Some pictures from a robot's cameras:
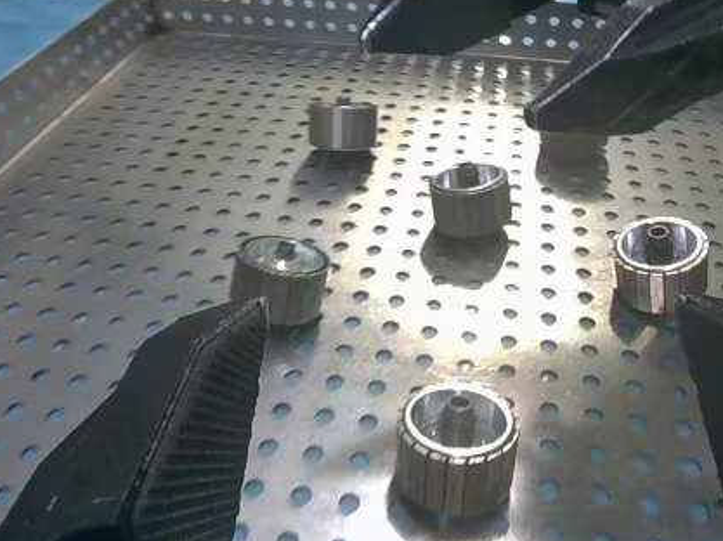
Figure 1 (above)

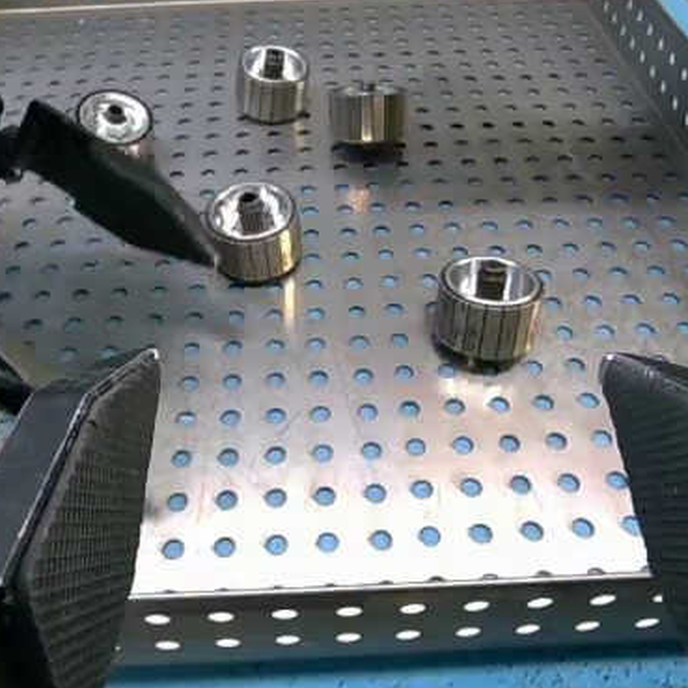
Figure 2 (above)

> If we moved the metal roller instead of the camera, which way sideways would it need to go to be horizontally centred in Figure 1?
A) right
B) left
B
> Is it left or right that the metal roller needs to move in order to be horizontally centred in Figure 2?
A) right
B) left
B
